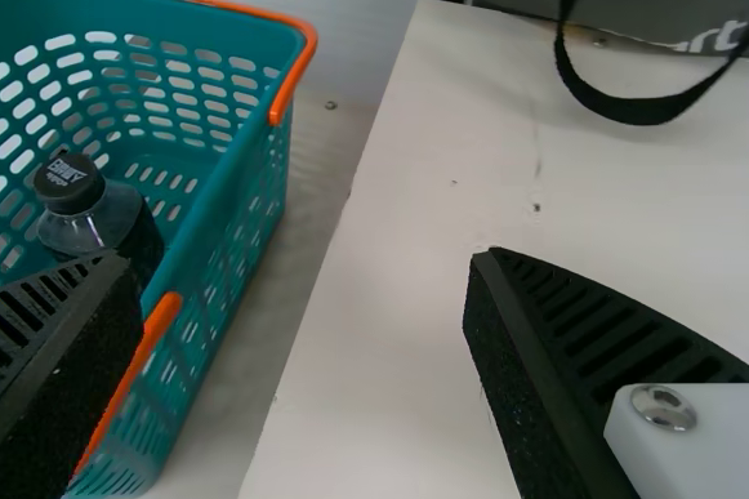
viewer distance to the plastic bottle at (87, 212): 12.9 in
